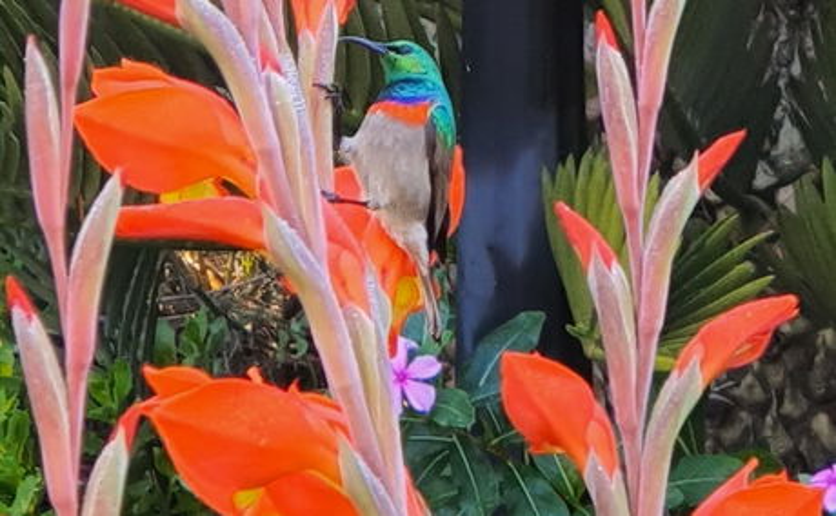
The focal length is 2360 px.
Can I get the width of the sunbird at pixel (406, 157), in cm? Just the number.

3.4

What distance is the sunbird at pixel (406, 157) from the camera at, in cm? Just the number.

77.9

